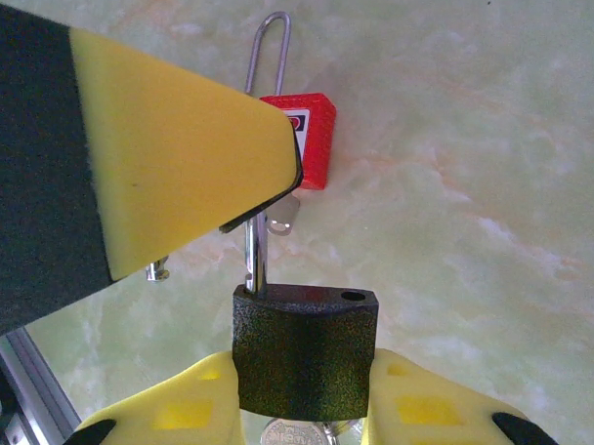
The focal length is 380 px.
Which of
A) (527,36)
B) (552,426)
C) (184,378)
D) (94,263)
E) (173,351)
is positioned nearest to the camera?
(94,263)

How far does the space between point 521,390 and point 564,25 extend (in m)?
0.153

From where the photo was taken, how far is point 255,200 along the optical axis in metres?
0.070

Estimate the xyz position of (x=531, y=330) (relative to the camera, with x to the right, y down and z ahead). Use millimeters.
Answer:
(95, 44, 152)

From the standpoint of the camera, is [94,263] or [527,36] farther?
[527,36]

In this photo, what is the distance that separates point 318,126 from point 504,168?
0.282 feet

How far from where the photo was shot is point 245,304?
82mm

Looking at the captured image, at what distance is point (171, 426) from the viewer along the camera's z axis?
6.7cm

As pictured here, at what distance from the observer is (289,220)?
0.205 meters

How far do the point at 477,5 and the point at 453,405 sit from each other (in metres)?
0.182

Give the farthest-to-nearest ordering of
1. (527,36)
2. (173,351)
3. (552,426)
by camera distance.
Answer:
1. (173,351)
2. (527,36)
3. (552,426)

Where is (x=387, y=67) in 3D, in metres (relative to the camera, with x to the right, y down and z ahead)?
(0.046, -0.079, 0.193)

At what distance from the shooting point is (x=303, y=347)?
0.080 meters

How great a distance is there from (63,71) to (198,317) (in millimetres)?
197

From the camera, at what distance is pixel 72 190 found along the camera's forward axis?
0.171 ft

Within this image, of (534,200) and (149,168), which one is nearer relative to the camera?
(149,168)

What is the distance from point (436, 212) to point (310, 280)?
0.233 feet

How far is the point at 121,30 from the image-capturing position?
0.297 m

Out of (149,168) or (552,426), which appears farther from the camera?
(552,426)

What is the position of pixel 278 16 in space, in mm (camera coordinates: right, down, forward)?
(-11, -124, 227)

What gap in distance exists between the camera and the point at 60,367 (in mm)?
282

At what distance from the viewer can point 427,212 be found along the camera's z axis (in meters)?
0.176

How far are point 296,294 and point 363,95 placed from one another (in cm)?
14.2
